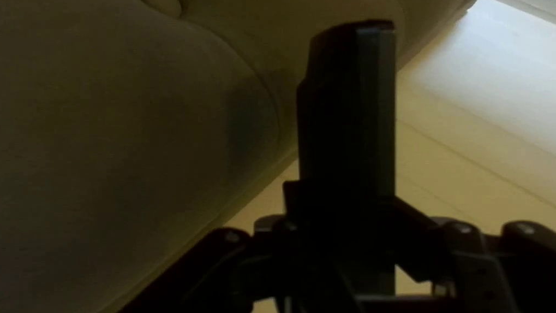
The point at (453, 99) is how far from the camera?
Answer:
~505 millimeters.
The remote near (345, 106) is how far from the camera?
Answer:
~138 millimeters.
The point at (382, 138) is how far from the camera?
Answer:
~140 millimeters.
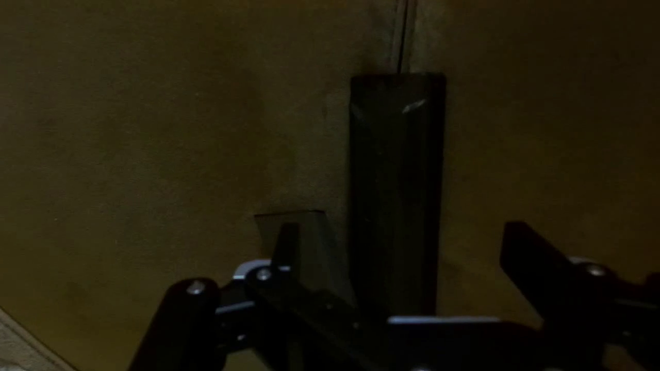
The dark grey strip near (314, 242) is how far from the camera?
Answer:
~214 millimeters.
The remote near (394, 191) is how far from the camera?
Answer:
~201 millimeters.
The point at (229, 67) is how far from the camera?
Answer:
~212 millimeters.
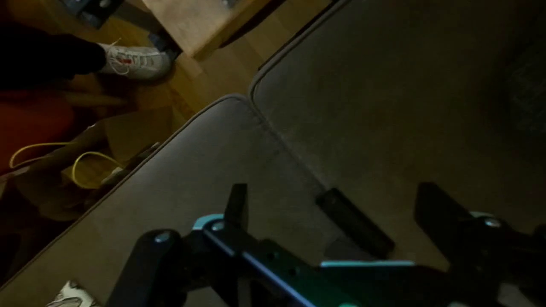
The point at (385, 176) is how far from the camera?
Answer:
~551 millimeters.
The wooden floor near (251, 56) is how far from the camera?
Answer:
~977 millimeters.
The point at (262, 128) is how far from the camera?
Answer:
~587 millimeters.
